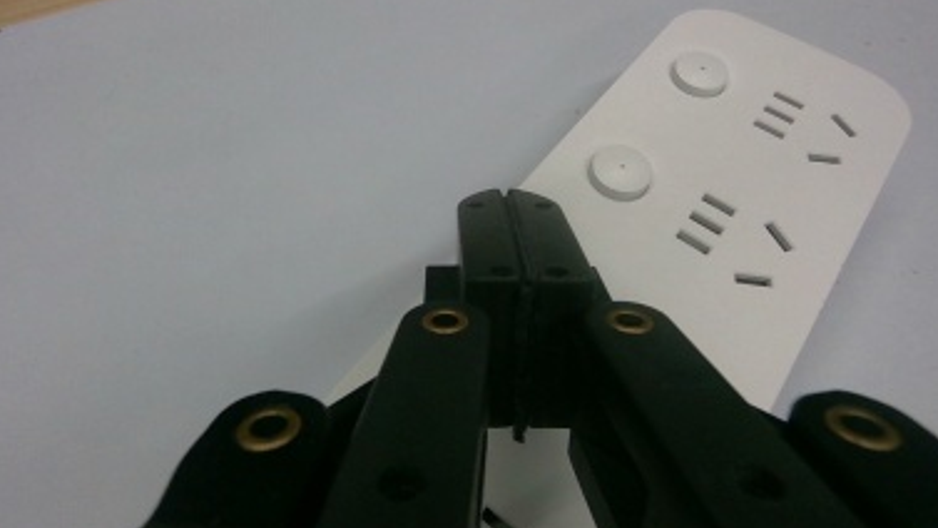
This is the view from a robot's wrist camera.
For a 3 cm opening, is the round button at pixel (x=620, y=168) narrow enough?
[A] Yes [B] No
A
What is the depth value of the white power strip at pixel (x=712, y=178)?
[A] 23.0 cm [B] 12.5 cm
B
